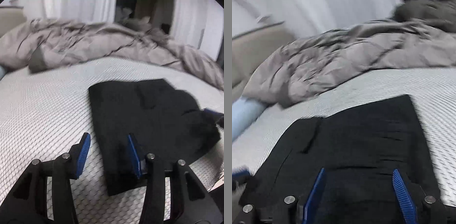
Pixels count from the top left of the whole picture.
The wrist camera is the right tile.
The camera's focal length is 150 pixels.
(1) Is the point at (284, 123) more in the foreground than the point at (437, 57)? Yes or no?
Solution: no
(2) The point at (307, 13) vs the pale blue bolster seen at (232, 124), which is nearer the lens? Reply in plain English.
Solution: Looking at the point at (307, 13) and the pale blue bolster seen at (232, 124), the camera sits closer to the pale blue bolster seen at (232, 124).
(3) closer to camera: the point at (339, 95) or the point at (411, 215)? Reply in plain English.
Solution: Of the point at (339, 95) and the point at (411, 215), the shallower in depth is the point at (411, 215).
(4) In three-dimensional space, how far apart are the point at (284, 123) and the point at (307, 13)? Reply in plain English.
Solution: The distance from the point at (284, 123) to the point at (307, 13) is 1.818 meters.
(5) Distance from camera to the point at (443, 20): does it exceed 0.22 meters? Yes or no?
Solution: yes
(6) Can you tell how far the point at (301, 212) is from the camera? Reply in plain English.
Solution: The distance from the camera to the point at (301, 212) is 0.063 meters.
